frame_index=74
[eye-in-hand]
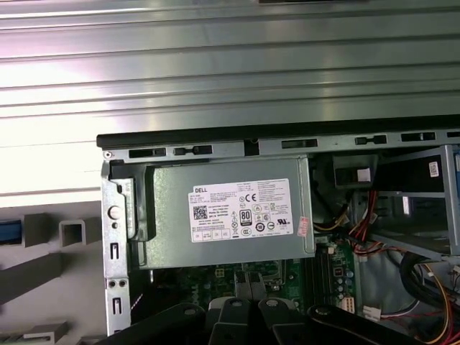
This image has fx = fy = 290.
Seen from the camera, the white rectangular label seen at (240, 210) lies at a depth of 21.6 cm.
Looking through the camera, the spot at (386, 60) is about 39.1 cm away.
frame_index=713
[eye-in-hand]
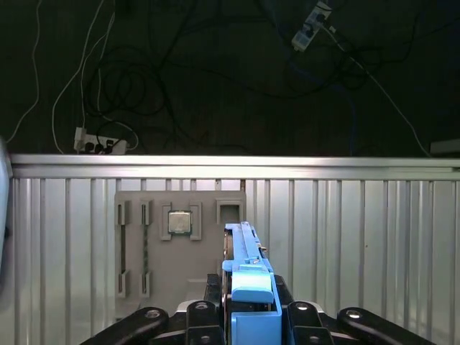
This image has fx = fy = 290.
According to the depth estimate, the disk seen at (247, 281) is 12.2 cm from the camera.
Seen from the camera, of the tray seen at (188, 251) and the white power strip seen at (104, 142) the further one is the white power strip.
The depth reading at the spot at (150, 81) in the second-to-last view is 37.9 cm.
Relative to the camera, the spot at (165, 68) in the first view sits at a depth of 38.0 cm.
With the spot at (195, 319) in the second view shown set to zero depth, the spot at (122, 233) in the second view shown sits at 33.7 cm.
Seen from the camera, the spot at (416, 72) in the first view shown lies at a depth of 39.2 cm.
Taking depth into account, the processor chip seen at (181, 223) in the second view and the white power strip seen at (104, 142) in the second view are 97.9 cm apart.
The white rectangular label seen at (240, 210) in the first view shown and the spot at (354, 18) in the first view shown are 34.5 cm apart.
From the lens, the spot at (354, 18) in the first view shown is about 39.2 cm away.
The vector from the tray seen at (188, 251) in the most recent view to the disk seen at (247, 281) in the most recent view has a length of 33.9 cm.
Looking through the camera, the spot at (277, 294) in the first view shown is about 35.2 cm away.
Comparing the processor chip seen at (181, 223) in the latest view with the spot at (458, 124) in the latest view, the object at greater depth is the spot at (458, 124) in the latest view.
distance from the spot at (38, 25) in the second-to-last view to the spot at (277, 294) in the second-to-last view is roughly 47.3 cm
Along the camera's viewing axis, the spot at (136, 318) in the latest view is 9.7 cm out.
